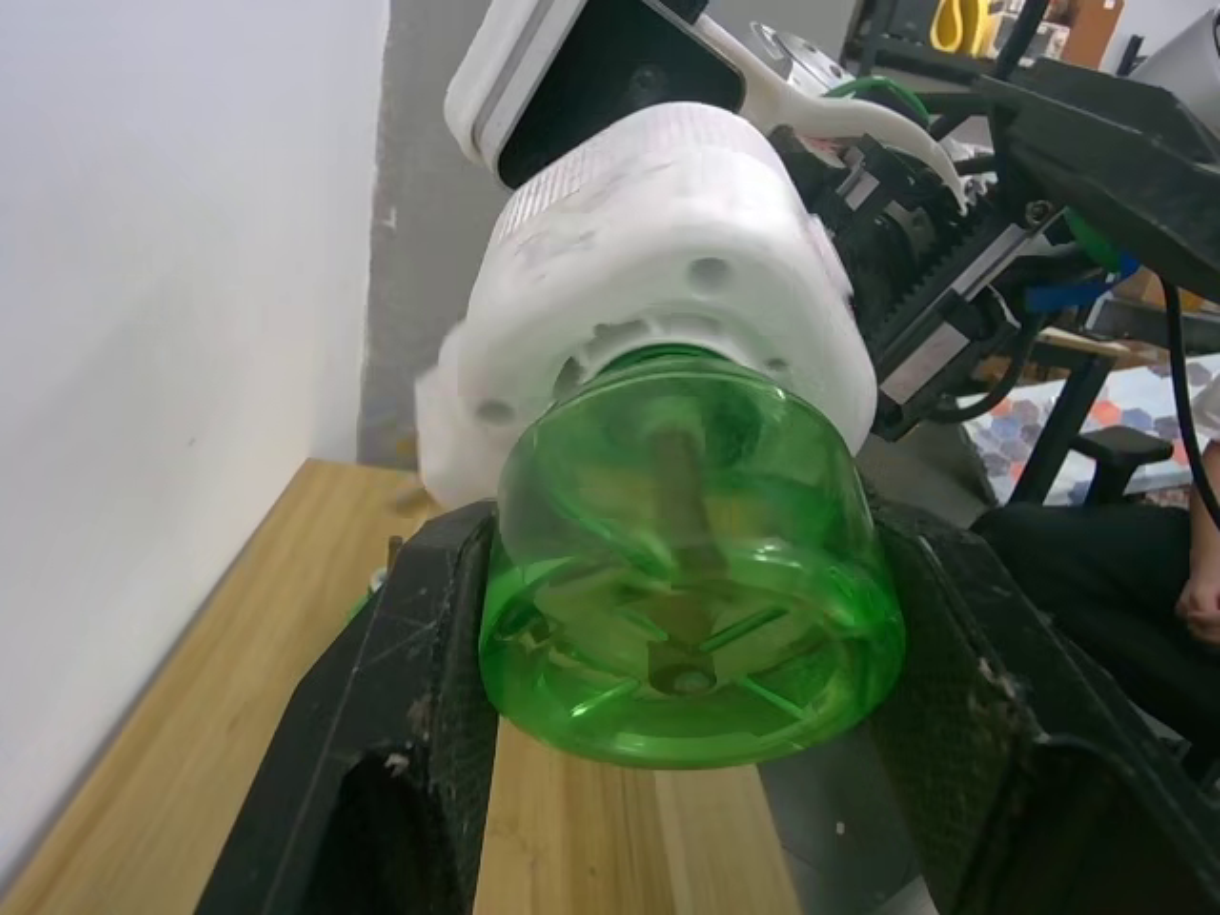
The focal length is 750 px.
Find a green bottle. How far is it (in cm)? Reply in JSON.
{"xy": [692, 609], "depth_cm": 7.0}
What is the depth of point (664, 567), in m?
0.067
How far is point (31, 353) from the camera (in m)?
0.247
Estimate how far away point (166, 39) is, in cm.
30.0
